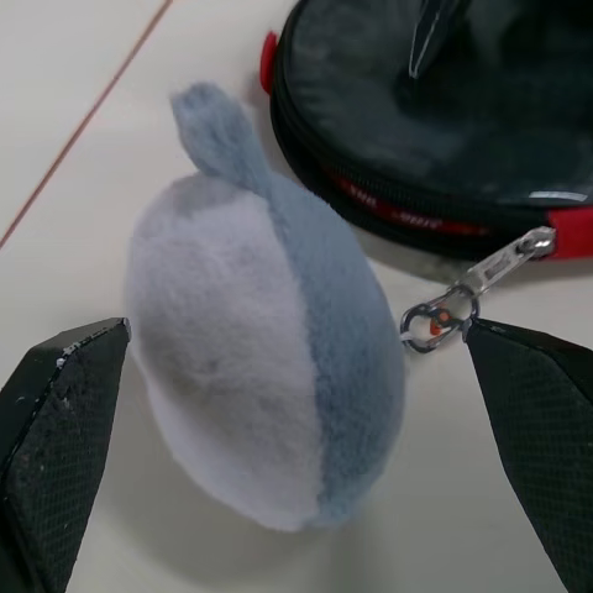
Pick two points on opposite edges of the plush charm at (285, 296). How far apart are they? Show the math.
Real size ≈ 5.4 cm
Edges: (133, 354), (369, 265)
Apparent size = √((369 − 133)² + (354 − 265)²) = 252 px
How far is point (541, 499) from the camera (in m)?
0.074
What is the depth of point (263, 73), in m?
0.212
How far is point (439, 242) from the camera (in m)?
0.164
